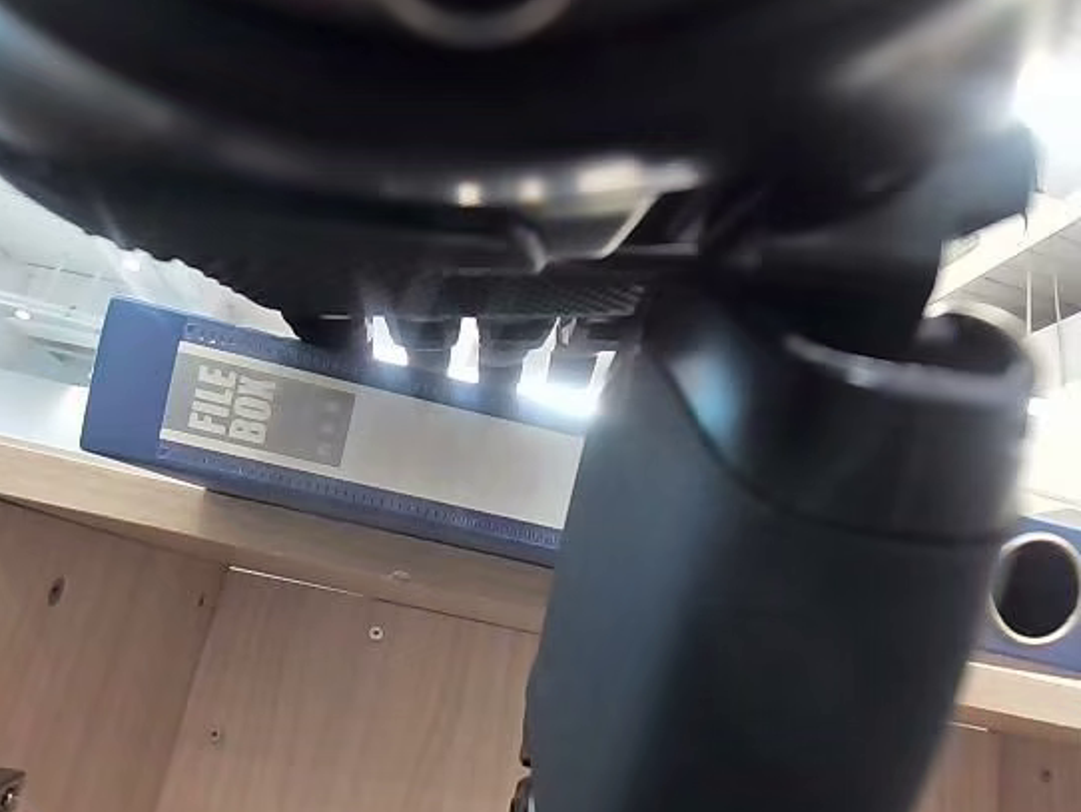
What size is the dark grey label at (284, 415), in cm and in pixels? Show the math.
Real span ~ 4.5 cm
Edge pixels: (170, 390), (347, 429)
Apparent span = sqrt((347 - 170)**2 + (429 - 390)**2) = 181 px
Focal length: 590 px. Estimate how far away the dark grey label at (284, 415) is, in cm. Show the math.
Depth = focal length * real span / apparent span = 590 * 4.5 / 181 = 14.7 cm
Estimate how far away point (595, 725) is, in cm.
6.0
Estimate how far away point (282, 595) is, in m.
0.481
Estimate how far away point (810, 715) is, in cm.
4.8
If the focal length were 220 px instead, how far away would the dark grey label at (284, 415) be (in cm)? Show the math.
Depth = focal length * real span / apparent span = 220 * 4.5 / 181 = 5.5 cm
